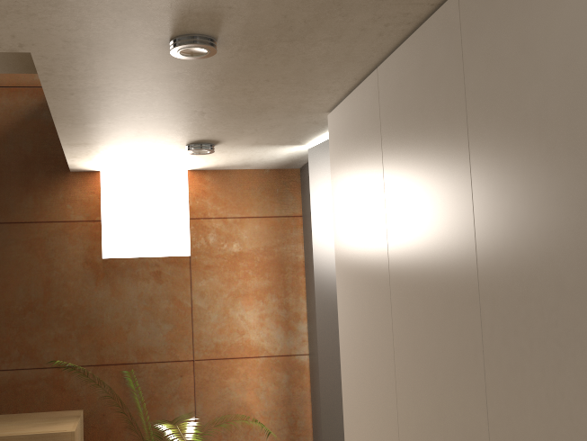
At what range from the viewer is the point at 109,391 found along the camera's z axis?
17.2 ft

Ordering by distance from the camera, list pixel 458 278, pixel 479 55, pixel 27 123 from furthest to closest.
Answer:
1. pixel 27 123
2. pixel 458 278
3. pixel 479 55

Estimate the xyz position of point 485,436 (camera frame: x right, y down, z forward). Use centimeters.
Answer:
(58, 65, 243)

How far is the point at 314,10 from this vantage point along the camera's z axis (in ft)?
8.84

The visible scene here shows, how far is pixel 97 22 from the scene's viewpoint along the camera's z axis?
8.80ft

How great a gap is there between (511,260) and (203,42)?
1352 mm

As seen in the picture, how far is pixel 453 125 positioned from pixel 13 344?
364cm

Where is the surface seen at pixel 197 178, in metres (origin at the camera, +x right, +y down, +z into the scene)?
(-0.67, -0.29, 5.54)

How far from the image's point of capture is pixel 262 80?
11.4ft

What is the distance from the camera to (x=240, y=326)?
5486mm

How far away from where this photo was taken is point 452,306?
8.68ft

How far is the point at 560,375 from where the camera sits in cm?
202

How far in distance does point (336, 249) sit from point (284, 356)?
5.74 ft

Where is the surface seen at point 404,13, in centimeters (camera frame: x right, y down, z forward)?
(38, -71, 277)

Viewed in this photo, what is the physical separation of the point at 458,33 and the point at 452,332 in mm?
961

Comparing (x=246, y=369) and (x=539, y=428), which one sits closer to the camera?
(x=539, y=428)

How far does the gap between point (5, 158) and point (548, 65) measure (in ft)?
13.6

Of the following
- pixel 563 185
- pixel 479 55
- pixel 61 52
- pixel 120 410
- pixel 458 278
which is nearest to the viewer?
pixel 563 185

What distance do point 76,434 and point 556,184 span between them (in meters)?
3.30

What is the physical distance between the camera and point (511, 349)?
2.27 metres

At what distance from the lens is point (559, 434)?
2029 millimetres

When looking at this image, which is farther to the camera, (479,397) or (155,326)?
(155,326)

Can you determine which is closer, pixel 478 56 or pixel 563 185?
pixel 563 185
